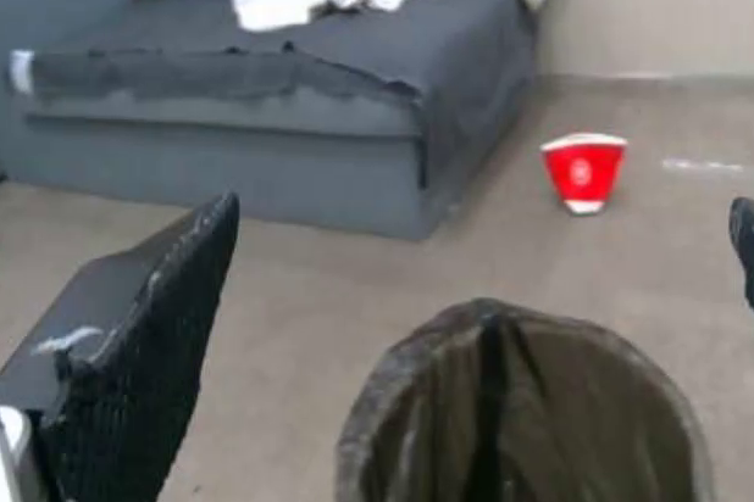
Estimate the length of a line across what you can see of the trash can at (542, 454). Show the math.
Real size ≈ 26.2 cm
Edges: (336, 457), (707, 452)
Size in the image = √((707 - 336)² + (457 - 452)²) = 371 px
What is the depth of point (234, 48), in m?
1.185
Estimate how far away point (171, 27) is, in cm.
142.1
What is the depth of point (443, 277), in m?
1.071
